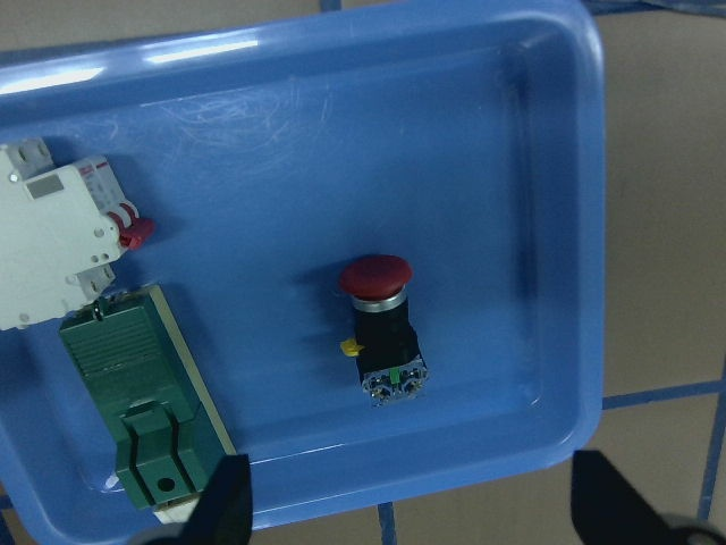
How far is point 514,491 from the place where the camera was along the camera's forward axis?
0.365 m

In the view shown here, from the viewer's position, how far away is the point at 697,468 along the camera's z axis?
0.380 meters

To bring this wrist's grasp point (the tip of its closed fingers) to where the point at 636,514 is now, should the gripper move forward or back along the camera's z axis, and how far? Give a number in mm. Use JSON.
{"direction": "back", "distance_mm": 50}

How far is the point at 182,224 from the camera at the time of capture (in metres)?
0.272

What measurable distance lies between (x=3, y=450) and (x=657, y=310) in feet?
1.251

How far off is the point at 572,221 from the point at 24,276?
26.2 cm

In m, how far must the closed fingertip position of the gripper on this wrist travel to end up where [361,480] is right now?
0.168

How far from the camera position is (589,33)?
235mm

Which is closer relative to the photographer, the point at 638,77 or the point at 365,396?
the point at 638,77

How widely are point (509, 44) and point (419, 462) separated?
0.238m

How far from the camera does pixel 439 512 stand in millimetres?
363

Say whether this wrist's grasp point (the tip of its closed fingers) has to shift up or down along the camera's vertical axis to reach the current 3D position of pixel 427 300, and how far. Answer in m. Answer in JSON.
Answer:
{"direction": "up", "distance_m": 0.043}

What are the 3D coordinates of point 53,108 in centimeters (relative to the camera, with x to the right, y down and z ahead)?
(-13.9, -7.4, 23.4)

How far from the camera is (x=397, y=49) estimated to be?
24.2cm

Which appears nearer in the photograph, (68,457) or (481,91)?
(481,91)

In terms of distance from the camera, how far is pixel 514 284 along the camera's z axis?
30.8 cm

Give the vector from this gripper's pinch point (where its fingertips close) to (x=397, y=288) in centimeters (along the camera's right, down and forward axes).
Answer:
(0.3, -5.0, 10.1)

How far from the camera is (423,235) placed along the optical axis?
29.1 centimetres

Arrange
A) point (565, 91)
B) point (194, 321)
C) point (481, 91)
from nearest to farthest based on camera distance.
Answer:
point (565, 91) → point (481, 91) → point (194, 321)

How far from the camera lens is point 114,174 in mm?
258

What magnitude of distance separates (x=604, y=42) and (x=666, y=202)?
3.91 inches

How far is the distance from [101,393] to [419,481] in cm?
18.3

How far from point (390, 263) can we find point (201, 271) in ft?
0.333

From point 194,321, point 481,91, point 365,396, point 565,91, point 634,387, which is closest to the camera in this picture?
point 565,91

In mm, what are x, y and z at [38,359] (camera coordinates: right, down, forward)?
(-178, 46, 285)

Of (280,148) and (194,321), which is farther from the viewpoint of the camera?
(194,321)

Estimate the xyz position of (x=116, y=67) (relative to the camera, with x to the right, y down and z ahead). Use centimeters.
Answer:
(-10.4, -8.6, 21.9)
